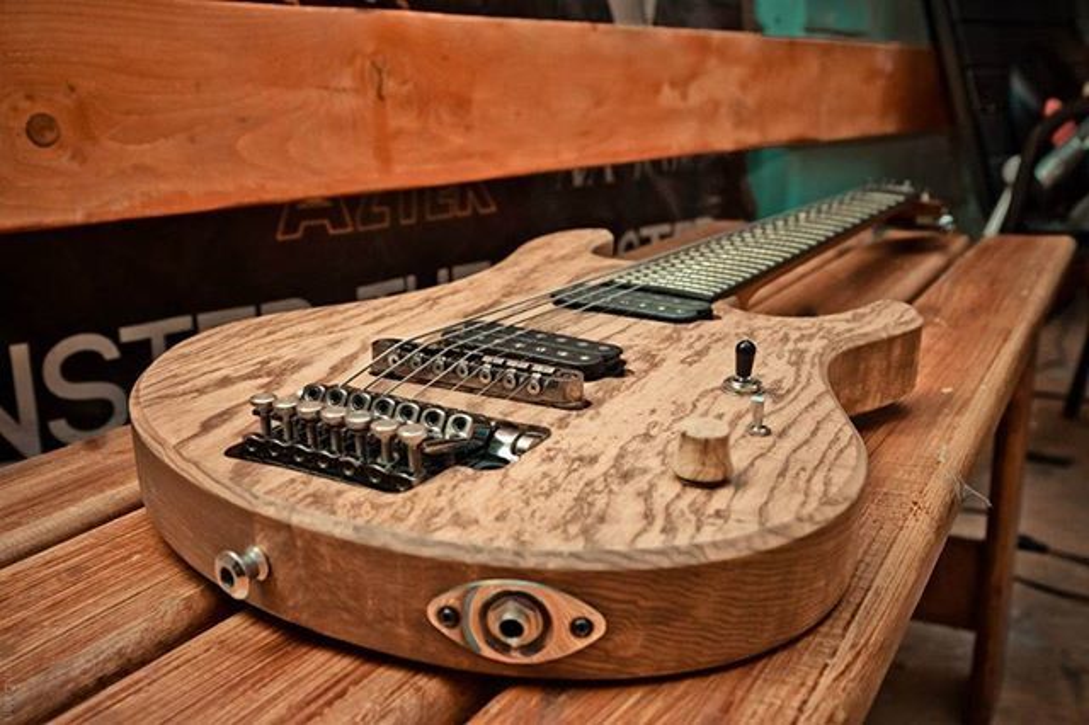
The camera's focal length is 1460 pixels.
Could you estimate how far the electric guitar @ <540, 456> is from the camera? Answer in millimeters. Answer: 577
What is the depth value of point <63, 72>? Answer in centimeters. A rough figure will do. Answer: 80
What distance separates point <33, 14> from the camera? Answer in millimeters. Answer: 786
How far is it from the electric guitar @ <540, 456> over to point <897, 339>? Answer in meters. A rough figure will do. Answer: 0.25
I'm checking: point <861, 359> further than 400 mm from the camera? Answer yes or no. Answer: yes
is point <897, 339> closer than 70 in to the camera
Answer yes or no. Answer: yes
